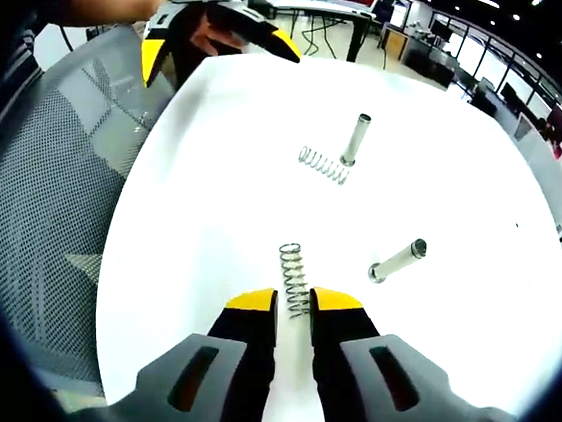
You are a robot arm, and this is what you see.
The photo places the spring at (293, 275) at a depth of 13.7 centimetres.
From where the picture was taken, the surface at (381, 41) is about 318.4 centimetres away.
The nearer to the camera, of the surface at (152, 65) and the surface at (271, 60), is the surface at (152, 65).
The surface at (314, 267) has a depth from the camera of 14.2 centimetres.
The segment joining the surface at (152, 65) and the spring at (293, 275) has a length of 18.8 centimetres.
